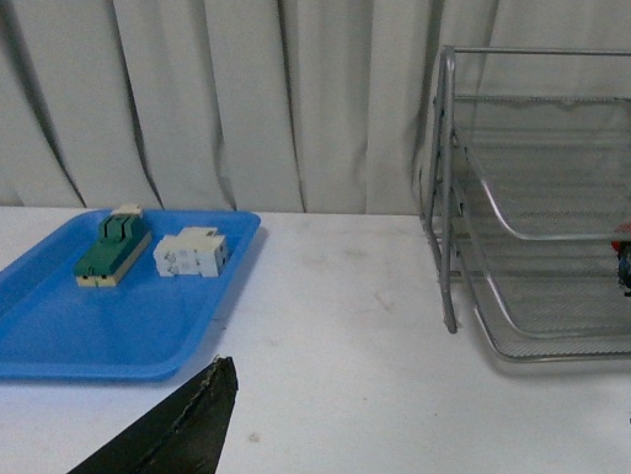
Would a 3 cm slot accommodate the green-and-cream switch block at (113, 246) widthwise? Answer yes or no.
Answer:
no
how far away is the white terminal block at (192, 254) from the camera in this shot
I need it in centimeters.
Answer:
The depth is 56.7 cm.
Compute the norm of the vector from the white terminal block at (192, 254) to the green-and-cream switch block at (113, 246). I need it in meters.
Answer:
~0.102 m
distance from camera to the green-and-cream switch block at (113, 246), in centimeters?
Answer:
Estimated at 58.2 cm.
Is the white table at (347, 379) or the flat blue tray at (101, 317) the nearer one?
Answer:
The nearer one is the white table.
